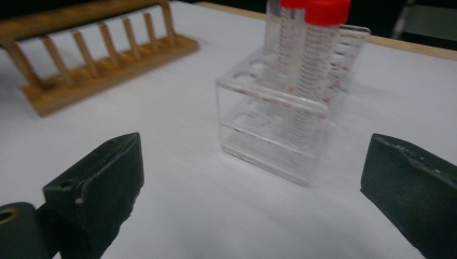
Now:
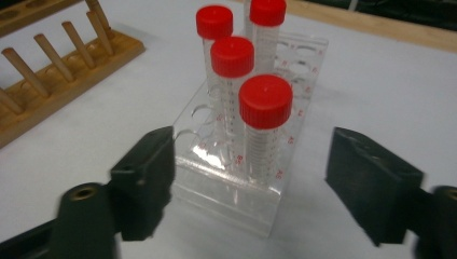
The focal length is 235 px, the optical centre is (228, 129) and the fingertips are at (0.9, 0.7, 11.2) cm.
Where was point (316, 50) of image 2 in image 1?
[357, 37]
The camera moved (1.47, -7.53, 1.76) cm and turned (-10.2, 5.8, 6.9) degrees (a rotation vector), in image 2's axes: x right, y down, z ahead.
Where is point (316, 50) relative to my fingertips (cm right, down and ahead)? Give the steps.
Same point in image 1: (357, 37)
Lens distortion: small
Corrected for the turn = (357, 37) rotated by (10.2, -5.8, -6.9) degrees = (323, -24)
Disparity in y = -24 - 50 = -74 px
Pixels from centre = -24 - 129 = -153 px
Depth = (focal length · move down - pixels from centre · move ahead) / disparity = (235 · (-7.53) - (-153) · 1.76) / (-74) = (-1769.55 - (-269.28)) / (-74) = -1500.27 / (-74) = 20.3 cm
Right of the camera = (x - centre x) · depth / focal length = (316 - 228) · 20.3 / 235 = 7.6 cm
Down from the camera = (y - centre y) · depth / focal length = (50 - 129) · 20.3 / 235 = -6.8 cm
Offset = (right, down, depth) - fingertips = (7.6, -6.8, 20.3) - (0.9, 0.7, 11.2) = (6.7, -7.5, 9.1) cm
Would closing now pinch that exact spot? no
